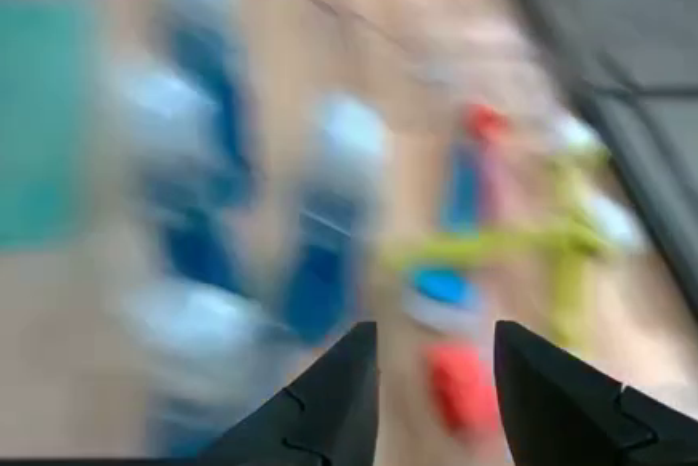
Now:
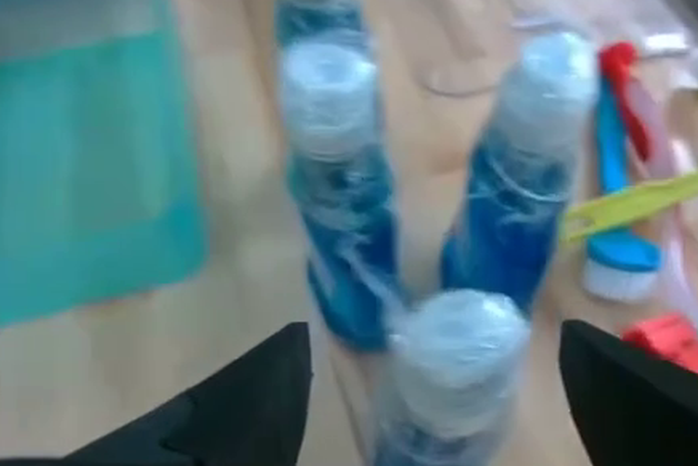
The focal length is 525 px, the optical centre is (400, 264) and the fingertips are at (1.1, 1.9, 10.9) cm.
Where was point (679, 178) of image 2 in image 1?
[503, 234]
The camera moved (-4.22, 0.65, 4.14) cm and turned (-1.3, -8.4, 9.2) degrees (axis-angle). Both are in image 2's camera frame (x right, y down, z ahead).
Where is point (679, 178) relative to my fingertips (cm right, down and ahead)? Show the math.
In image 1: (503, 234)
Lens distortion: small
Corrected for the turn = (503, 234) rotated by (1.3, 8.4, -9.2) degrees = (578, 197)
Parallax in x = 578 - 679 = -101 px
Pixels from centre = 578 - 400 = 178 px
Depth = (focal length · move right - pixels from centre · move ahead) / parallax = (525 · (-4.22) - 178 · 4.14) / (-101) = (-2215.5 - 736.92) / (-101) = -2952.42 / (-101) = 29.2 cm
Right of the camera ≈ 15.7 cm
Down from the camera ≈ -4.8 cm
From the fingertips = (right, down, depth) - fingertips = (15.7, -4.8, 29.2) - (1.1, 1.9, 10.9) = (14.6, -6.7, 18.3) cm
Between the fingers? no
